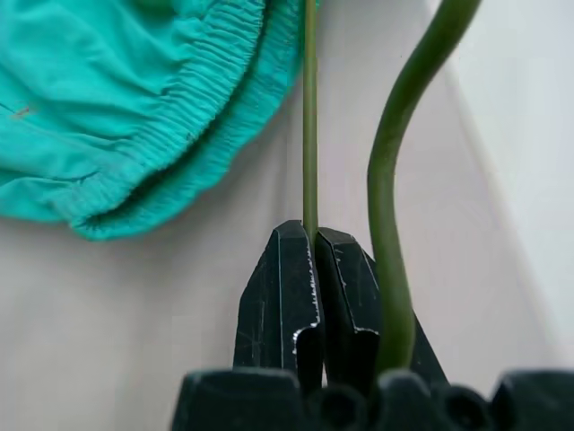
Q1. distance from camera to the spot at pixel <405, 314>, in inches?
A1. Approximately 2.1 in.

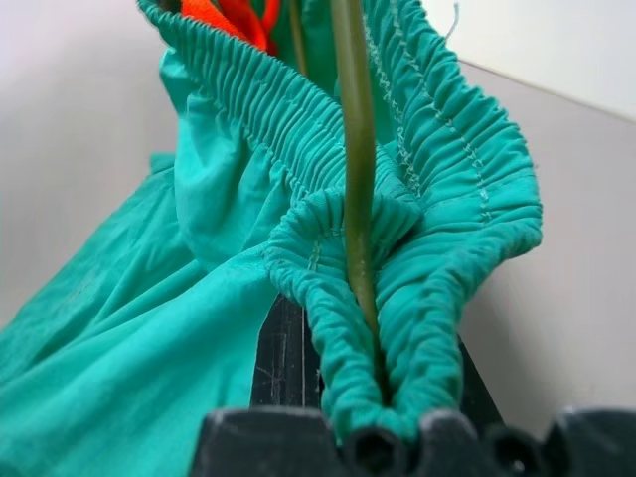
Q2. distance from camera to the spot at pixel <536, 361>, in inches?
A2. Approximately 7.7 in.

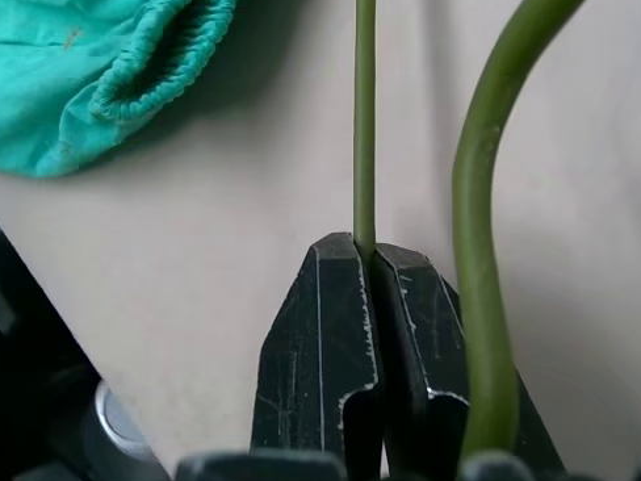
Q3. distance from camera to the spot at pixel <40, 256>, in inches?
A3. Approximately 7.8 in.

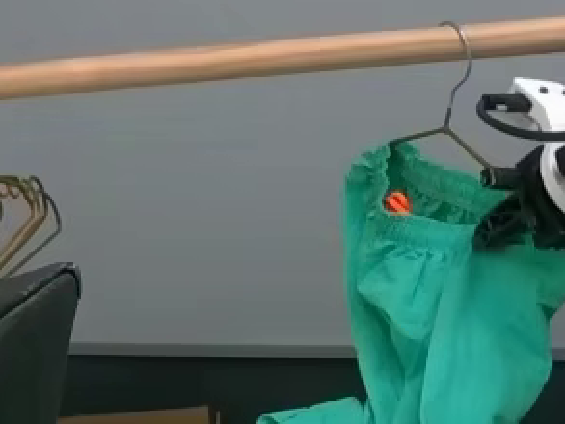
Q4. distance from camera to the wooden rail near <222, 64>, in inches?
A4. Approximately 22.7 in.

